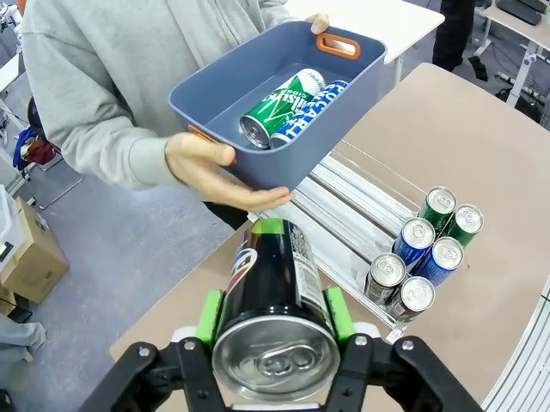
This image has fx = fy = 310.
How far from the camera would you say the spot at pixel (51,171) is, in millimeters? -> about 2249 millimeters
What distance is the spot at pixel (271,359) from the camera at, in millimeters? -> about 104 millimeters
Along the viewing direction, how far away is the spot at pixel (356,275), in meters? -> about 0.543 meters
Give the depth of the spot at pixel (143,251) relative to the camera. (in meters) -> about 1.686 meters
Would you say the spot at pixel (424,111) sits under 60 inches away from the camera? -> yes
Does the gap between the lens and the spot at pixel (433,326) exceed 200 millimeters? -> yes
